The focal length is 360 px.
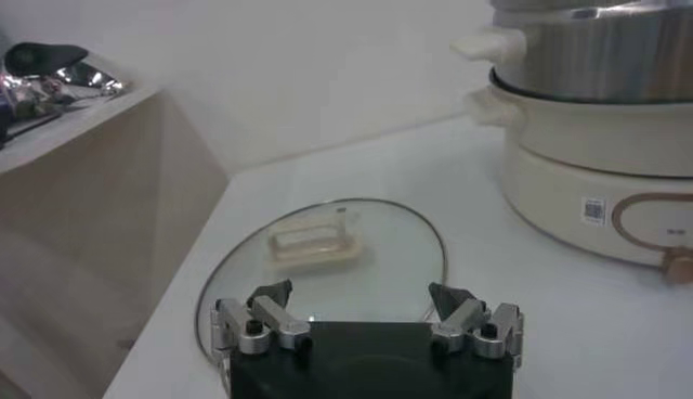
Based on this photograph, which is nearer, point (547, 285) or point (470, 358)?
point (470, 358)

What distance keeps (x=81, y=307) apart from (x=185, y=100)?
27.28 inches

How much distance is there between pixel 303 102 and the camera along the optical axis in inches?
26.47

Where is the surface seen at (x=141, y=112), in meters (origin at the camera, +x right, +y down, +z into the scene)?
(-0.401, -0.172, 0.685)

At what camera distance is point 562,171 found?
0.303 metres

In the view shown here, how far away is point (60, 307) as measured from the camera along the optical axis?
96.0 centimetres

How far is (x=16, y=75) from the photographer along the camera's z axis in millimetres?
575

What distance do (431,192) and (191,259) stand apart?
347mm

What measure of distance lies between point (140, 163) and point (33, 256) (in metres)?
0.425

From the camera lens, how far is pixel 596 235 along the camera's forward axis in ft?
1.000

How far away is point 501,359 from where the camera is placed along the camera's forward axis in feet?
0.468

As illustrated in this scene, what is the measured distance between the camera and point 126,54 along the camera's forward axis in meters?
0.634

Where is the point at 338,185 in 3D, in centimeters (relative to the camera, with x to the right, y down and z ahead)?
(-1.6, -2.4, 56.9)

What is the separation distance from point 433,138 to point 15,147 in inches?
22.66

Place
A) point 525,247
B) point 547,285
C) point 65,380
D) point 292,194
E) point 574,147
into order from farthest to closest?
point 65,380 → point 292,194 → point 525,247 → point 547,285 → point 574,147

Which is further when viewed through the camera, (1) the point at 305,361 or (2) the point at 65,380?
(2) the point at 65,380

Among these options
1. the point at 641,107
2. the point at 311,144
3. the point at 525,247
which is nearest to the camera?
the point at 641,107

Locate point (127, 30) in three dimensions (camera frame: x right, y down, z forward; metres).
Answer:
(-0.385, -0.296, 0.615)

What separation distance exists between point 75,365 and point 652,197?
1.449 meters

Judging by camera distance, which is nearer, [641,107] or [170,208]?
[641,107]

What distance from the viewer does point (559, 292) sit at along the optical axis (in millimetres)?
304

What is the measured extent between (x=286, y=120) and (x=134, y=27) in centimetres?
30.0

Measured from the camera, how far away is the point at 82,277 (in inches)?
35.57
